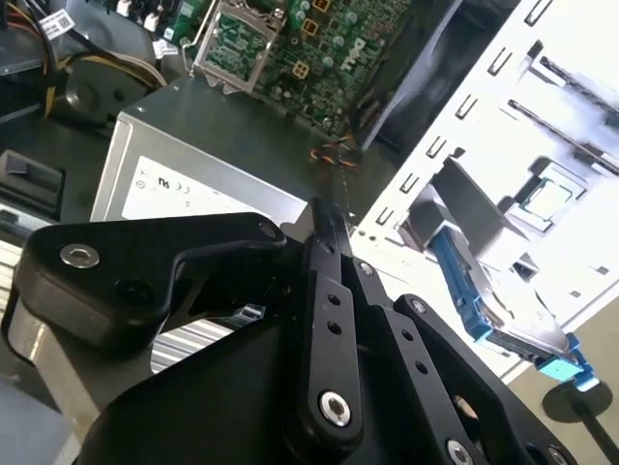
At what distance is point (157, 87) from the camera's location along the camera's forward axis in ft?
1.060

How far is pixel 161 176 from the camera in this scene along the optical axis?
21.4 cm

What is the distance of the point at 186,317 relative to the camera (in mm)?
97

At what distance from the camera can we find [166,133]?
0.202 metres

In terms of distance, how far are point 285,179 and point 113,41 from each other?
0.697 feet

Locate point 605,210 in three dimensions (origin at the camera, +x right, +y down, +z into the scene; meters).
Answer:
(0.311, -0.022, 0.396)

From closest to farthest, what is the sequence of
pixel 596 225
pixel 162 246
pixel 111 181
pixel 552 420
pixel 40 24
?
pixel 162 246 < pixel 111 181 < pixel 40 24 < pixel 596 225 < pixel 552 420

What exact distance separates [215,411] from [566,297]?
51.9 cm

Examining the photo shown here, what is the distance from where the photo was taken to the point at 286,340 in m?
0.082

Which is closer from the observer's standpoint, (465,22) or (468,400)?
(468,400)

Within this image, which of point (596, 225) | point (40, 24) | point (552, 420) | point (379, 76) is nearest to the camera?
point (379, 76)

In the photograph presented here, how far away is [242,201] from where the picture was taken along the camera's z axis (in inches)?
8.71

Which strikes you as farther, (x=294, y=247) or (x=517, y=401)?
(x=294, y=247)

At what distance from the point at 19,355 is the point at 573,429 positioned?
265.0 cm

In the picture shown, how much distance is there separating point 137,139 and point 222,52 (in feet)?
0.477

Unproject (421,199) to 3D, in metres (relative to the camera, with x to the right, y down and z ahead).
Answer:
(0.112, -0.033, 0.383)

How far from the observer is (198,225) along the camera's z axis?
0.317 ft

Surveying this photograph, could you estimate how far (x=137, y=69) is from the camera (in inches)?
12.52

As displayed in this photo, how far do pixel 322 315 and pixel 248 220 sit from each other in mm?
40

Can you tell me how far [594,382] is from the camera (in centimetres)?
28.7

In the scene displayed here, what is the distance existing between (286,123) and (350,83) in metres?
0.063

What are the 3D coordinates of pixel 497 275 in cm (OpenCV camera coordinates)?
(17.0, 3.9, 34.3)

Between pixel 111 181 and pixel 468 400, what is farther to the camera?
pixel 111 181
